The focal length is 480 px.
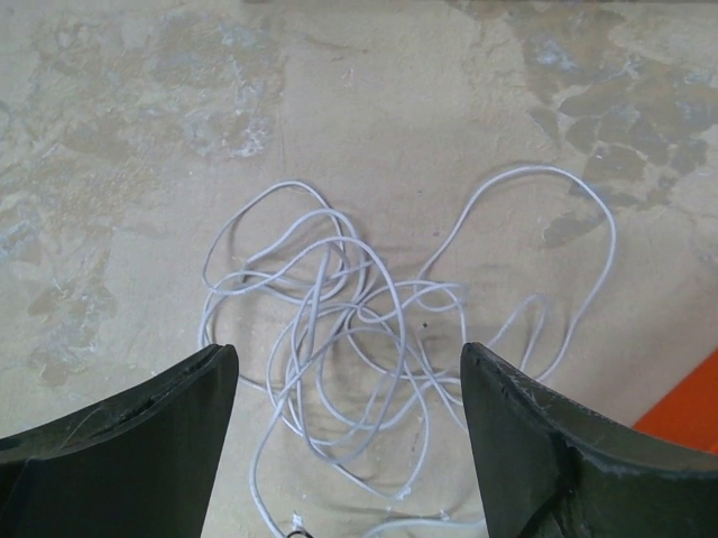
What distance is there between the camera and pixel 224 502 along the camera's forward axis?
0.24m

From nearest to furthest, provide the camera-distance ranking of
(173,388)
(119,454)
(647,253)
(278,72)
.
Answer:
(119,454) < (173,388) < (647,253) < (278,72)

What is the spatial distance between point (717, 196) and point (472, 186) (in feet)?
0.39

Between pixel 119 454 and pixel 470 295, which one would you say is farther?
pixel 470 295

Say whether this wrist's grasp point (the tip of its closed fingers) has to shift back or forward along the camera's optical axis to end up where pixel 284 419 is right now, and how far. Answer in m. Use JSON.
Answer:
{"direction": "forward", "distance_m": 0.084}

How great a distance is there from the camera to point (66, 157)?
0.26m

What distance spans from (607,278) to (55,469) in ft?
0.76

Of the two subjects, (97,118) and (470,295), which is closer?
(470,295)

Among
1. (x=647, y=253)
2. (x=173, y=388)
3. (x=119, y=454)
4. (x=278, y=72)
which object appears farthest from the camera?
(x=278, y=72)

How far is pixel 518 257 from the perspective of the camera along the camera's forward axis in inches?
9.26

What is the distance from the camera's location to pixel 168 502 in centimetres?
9.9

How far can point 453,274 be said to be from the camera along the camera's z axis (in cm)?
23.8

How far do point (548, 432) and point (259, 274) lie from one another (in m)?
0.19

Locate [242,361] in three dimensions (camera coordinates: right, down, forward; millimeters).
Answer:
(-58, 47, 244)

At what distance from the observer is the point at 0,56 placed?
27.2 cm

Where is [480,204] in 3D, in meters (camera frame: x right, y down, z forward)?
(0.061, -0.032, 0.239)

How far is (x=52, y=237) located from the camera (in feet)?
0.85

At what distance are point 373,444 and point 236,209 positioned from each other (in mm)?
137

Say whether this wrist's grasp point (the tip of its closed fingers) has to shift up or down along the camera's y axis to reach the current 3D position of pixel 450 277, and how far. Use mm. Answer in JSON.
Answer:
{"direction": "up", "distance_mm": 22}

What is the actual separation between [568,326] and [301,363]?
0.13 meters

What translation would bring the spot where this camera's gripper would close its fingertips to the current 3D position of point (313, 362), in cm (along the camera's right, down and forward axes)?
(-1.9, 2.0, 9.2)

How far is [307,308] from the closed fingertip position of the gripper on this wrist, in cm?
9.7

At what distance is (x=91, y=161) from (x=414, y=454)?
0.746ft

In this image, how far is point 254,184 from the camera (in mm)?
252

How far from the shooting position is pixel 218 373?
129 millimetres

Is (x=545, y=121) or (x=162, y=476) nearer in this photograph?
(x=162, y=476)

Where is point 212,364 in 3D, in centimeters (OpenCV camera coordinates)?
(-3.8, 2.5, 12.5)
